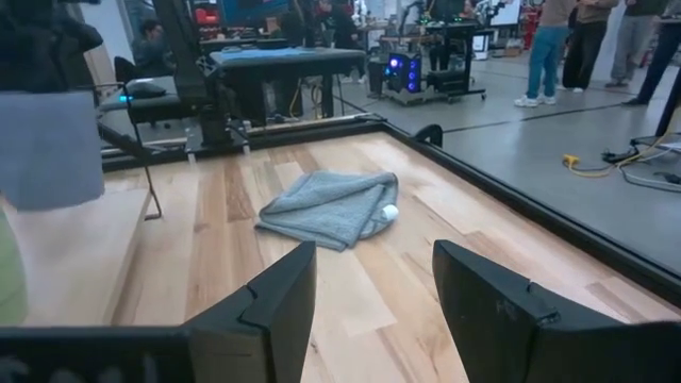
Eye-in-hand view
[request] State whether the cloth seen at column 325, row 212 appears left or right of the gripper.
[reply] Easy: left.
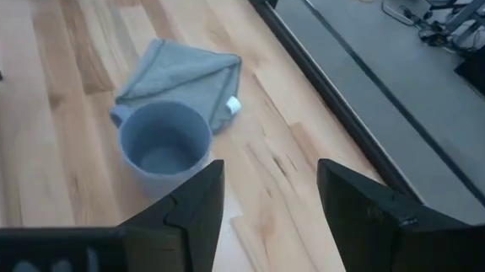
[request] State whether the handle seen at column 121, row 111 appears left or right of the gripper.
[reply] Easy: left.
